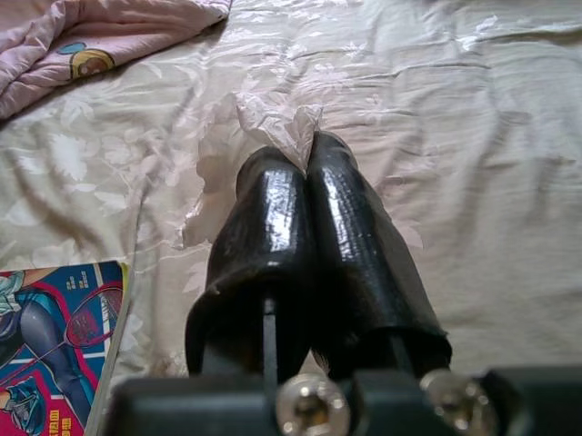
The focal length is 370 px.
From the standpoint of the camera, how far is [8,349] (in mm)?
263

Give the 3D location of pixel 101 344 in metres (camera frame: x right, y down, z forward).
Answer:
(-0.135, 0.094, 0.261)

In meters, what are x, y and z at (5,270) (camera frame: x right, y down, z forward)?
(-0.248, 0.049, 0.317)

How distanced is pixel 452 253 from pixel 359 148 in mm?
161

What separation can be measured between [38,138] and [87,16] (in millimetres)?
253

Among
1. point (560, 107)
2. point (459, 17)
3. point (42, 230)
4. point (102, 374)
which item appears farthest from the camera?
point (459, 17)

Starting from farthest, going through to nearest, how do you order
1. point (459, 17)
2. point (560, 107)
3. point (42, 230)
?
point (459, 17)
point (560, 107)
point (42, 230)

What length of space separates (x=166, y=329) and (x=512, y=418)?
26.8cm

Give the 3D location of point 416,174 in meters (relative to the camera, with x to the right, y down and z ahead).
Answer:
(0.133, -0.042, 0.382)

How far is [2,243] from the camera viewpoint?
33.9cm

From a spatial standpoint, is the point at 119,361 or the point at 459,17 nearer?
the point at 119,361

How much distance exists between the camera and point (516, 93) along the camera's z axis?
477 mm

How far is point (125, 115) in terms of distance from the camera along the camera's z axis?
48.1cm

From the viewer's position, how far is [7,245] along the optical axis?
0.337 m

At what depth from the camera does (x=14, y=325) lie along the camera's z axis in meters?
0.274

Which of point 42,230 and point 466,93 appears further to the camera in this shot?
point 466,93

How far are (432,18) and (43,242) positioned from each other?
691 mm

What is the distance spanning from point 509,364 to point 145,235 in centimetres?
31.4

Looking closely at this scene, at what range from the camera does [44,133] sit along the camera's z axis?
457 millimetres

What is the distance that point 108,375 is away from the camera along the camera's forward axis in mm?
250

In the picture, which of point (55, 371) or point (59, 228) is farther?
point (59, 228)

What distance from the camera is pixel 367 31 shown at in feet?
2.066

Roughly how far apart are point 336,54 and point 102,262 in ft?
1.538
